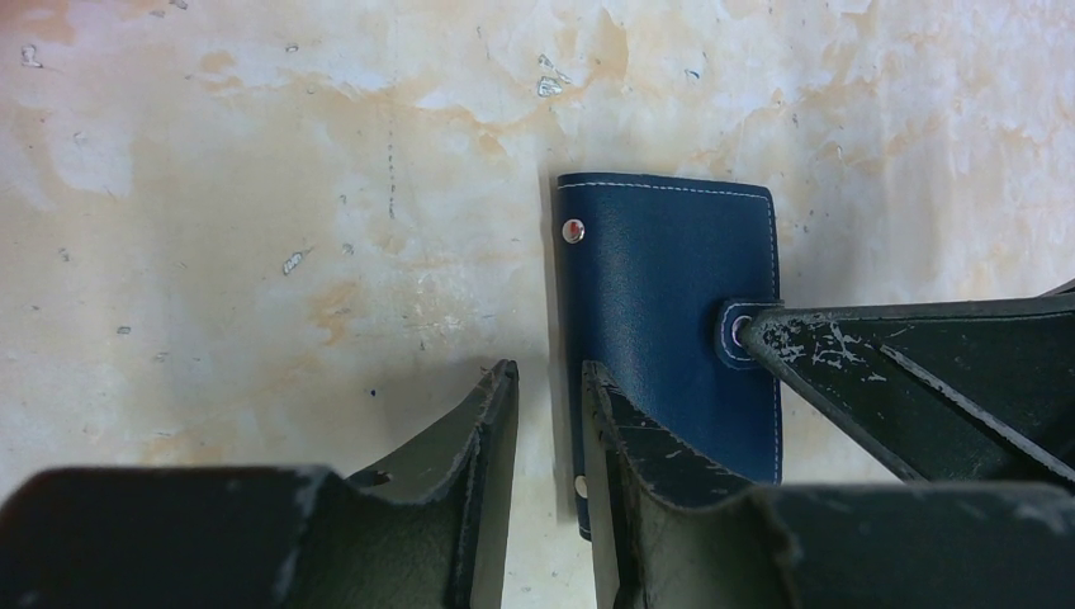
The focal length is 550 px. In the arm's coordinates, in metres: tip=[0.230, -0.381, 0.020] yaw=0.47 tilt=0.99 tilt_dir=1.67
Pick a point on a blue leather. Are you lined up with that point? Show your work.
Blue leather: at (673, 253)
Spot straight below the gripper: (530, 372)
Error right in the picture ≈ 0.040 m
Error up in the picture ≈ 0.036 m
Picture right, in the arm's axes = (cos(yaw), sin(yaw)) = (cos(0.47), sin(0.47)) = (0.892, 0.453)
Picture up, in the arm's axes = (-sin(yaw), cos(yaw)) = (-0.453, 0.892)
Move = error right * picture right + error up * picture up = 0.040 * (0.892, 0.453) + 0.036 * (-0.453, 0.892) = (0.019, 0.050) m
Goal = tip + move = (0.230, -0.381) + (0.019, 0.050) = (0.249, -0.331) m
Distance to move = sqrt(0.019^2 + 0.050^2) = 0.053 m
Lined up (within 0.02 m)? 0.053 >= 0.02, so no
